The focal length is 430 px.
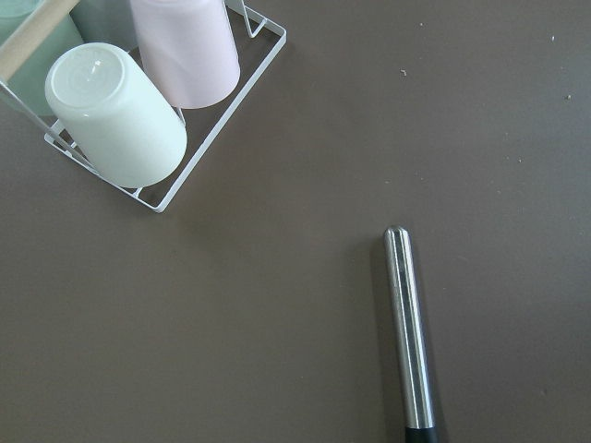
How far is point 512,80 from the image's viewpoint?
1.487ft

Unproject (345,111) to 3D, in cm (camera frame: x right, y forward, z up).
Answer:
(5.1, 43.7, 11.5)

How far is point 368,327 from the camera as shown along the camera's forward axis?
15.32 inches

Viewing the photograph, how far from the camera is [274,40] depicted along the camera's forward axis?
450 millimetres

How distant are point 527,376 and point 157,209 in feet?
1.211

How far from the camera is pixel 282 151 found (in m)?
0.424

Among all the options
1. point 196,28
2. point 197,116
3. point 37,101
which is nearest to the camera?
point 196,28

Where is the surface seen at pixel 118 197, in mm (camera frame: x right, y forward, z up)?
(-168, 407, 26)

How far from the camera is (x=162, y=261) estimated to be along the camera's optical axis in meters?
0.395

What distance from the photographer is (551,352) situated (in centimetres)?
39.1

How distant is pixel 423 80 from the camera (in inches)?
17.67

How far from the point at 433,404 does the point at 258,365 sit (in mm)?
153

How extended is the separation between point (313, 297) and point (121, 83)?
0.237 metres

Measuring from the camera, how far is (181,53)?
0.966 feet

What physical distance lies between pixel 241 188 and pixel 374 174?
131 millimetres

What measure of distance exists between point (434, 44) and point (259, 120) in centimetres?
20.7

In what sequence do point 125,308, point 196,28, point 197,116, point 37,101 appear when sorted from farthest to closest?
1. point 197,116
2. point 125,308
3. point 37,101
4. point 196,28

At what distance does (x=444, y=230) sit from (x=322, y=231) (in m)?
0.118

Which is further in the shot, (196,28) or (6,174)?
(6,174)

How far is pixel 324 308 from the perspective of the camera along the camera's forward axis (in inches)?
15.40

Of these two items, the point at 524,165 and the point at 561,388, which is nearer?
the point at 561,388

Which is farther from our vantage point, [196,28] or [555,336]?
[555,336]

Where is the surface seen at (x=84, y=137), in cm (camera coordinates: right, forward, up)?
(-13.5, 27.3, 5.5)
